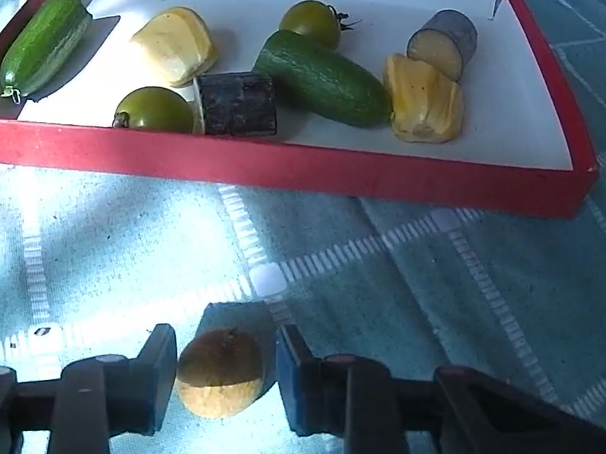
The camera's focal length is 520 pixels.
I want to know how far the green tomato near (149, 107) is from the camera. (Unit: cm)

The camera is 22.2 centimetres from the green tomato near (149, 107).

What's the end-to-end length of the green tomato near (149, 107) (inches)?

I'd guess 1.3 inches.

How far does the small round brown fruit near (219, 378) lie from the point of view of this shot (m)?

0.139 metres or so.

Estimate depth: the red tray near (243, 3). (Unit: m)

0.332 metres or so.

